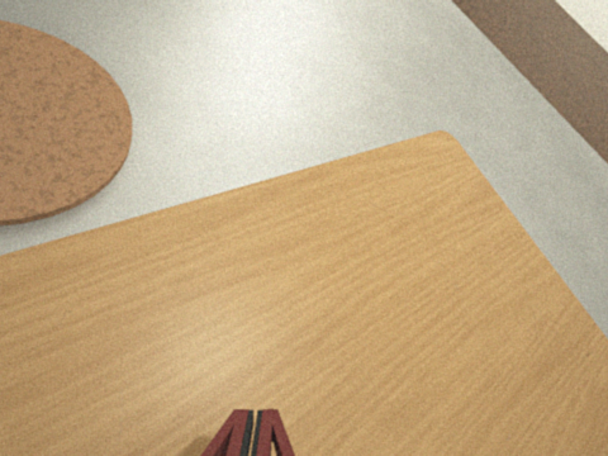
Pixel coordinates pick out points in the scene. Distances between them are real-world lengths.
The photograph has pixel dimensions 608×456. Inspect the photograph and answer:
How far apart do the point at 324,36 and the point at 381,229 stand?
15.3 cm

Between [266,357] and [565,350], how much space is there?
183 mm

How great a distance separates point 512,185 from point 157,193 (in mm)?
249

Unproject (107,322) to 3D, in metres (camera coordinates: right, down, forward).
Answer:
(-0.067, 0.032, 0.135)

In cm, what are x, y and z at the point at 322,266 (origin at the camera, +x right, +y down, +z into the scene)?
(0.9, 1.8, 18.4)

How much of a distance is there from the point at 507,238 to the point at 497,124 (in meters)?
0.118

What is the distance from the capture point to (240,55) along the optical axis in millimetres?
231

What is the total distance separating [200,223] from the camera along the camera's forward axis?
168mm

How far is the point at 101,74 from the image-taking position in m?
0.177

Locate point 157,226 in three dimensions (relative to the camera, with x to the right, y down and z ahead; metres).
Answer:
(-0.059, -0.001, 0.159)

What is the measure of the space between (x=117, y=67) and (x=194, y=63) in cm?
4.0

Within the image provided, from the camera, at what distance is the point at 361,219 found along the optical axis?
8.25 inches

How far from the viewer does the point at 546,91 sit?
2415 millimetres

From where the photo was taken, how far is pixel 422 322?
195mm

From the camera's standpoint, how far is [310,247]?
187 millimetres

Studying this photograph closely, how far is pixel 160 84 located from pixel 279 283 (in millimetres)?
114

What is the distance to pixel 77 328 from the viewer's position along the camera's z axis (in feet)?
0.426

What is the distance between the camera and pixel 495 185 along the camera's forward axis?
28.3cm
